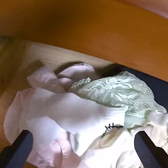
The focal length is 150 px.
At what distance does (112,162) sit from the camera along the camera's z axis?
0.495 ft

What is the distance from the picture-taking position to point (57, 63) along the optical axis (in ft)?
0.81

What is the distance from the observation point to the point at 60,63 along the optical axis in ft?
0.81

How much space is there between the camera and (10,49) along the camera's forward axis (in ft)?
0.66

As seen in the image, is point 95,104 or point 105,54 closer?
point 105,54

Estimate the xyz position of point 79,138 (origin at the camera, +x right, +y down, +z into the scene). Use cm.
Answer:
(-0.5, 6.0, 15.2)

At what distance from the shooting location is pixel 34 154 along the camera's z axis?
165 mm

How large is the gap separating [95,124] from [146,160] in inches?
3.27

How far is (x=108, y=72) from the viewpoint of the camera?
9.50 inches

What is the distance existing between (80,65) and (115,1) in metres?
0.16

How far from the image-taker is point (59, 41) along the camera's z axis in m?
0.13

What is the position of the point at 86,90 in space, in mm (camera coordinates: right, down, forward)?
(3, 7, 162)

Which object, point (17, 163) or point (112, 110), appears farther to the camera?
point (112, 110)

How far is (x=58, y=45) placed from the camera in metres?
0.14

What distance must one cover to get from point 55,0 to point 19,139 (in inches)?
3.97

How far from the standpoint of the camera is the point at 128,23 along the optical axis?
0.296 feet

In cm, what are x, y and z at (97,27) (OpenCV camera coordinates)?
(1.0, -4.2, 10.2)

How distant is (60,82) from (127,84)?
0.09m

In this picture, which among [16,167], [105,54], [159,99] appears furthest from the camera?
[159,99]

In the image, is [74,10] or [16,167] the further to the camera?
[74,10]

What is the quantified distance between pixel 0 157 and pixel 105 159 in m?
0.11

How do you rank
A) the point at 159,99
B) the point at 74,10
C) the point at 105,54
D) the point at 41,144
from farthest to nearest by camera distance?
the point at 159,99
the point at 41,144
the point at 105,54
the point at 74,10
